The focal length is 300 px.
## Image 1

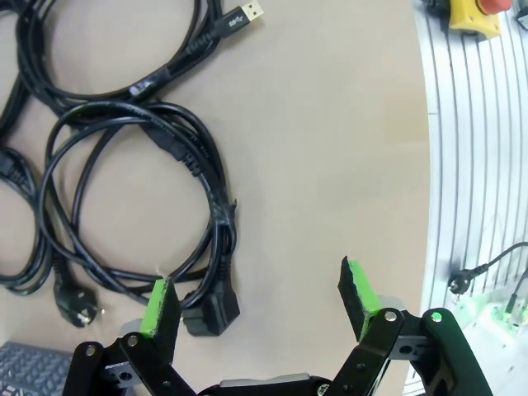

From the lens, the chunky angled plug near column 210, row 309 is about 203 millimetres away.
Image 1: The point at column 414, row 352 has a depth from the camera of 91 millimetres.
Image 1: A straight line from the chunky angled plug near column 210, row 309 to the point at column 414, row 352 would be 148 millimetres long.
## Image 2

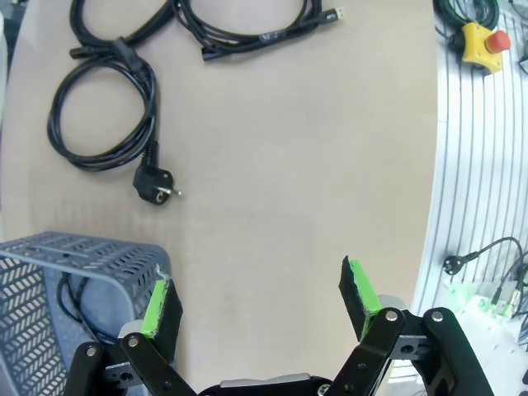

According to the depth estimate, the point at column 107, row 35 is 297 millimetres from the camera.
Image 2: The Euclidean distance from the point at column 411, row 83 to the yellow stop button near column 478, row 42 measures 251 millimetres.
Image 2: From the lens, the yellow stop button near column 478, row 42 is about 368 millimetres away.
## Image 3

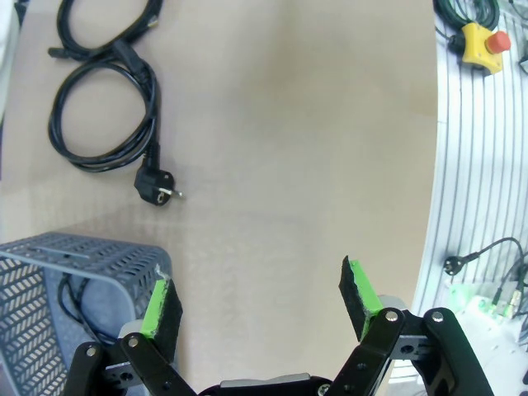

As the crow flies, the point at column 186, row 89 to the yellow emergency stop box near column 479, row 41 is 485 millimetres.
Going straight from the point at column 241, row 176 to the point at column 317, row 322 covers 195 millimetres.
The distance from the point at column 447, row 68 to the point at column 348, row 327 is 466 millimetres.
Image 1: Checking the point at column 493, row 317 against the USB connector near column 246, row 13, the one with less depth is the USB connector near column 246, row 13.
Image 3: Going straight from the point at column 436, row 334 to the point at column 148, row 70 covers 334 millimetres.
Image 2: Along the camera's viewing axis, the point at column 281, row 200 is 321 millimetres out.
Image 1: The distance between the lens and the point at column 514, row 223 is 379 millimetres.
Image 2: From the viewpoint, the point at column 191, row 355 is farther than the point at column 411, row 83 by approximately 48 millimetres.
